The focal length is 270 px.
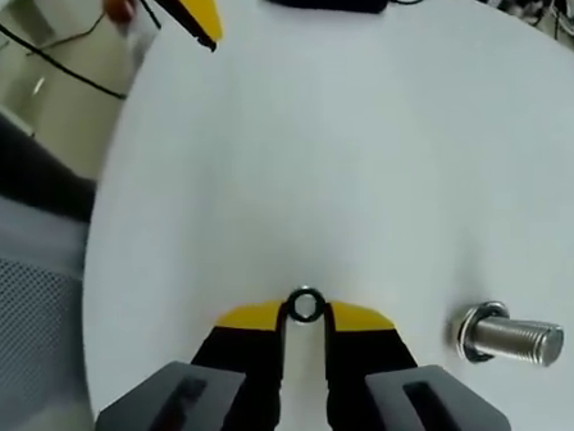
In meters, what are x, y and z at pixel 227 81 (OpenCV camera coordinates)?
(-0.040, -0.088, 0.162)

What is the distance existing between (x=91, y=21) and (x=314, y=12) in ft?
7.46

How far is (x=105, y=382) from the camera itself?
4.86 inches

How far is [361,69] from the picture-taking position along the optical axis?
0.523 ft

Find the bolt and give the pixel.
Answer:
[509,338]

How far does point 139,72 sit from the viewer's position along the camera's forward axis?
17.1cm

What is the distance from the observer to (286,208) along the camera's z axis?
5.60 inches

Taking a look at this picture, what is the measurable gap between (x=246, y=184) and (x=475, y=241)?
138mm

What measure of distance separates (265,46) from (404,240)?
0.16 m

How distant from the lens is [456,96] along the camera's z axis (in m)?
0.15

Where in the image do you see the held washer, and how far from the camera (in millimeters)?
(306, 307), 129 millimeters

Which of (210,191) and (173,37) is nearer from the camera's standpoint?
(210,191)

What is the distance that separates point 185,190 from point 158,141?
0.04 m

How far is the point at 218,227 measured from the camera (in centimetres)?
14.2

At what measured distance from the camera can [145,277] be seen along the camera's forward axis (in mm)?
138

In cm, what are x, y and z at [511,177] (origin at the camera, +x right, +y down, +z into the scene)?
(15.5, -2.1, 13.9)

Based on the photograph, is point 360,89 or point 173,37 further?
point 173,37

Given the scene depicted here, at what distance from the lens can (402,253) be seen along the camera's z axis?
13.4 centimetres
